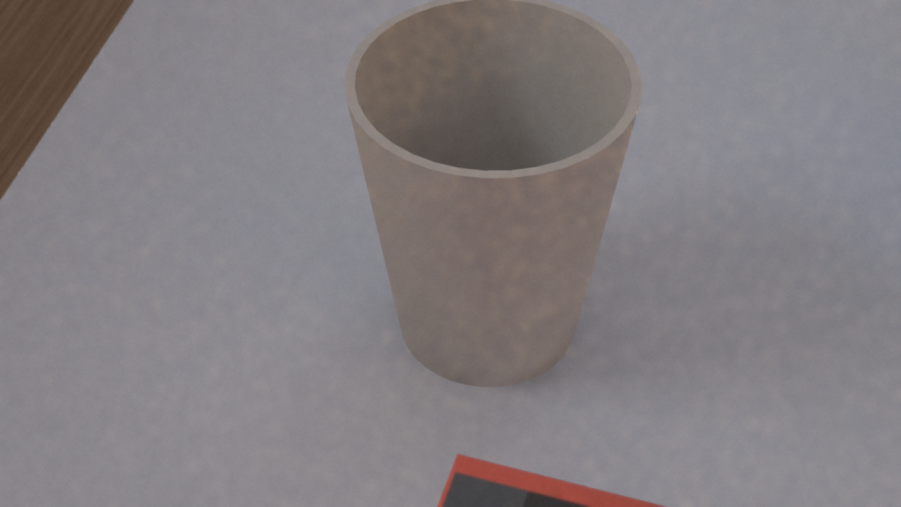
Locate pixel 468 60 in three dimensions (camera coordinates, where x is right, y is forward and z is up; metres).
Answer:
(0.006, 0.431, 0.061)

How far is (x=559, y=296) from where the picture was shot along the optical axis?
41.4 cm

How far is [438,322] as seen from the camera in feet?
1.380

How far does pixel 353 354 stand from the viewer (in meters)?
0.452

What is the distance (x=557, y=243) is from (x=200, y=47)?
9.51 inches

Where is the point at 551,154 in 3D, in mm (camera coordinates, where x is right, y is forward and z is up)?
(33, 445, 32)

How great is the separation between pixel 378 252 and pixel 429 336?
6.5 centimetres

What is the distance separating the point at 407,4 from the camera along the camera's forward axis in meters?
0.594

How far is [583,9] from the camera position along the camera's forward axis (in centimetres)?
59.0

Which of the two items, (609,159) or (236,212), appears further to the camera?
(236,212)

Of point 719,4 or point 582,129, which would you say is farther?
point 719,4

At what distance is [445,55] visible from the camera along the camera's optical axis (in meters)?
0.428

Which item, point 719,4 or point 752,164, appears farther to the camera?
point 719,4

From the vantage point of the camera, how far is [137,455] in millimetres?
424

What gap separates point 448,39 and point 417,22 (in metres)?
0.014

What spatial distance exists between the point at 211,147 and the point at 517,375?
16.5 centimetres

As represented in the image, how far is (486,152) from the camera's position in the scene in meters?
0.453

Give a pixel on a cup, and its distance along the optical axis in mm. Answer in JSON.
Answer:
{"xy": [491, 232], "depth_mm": 379}
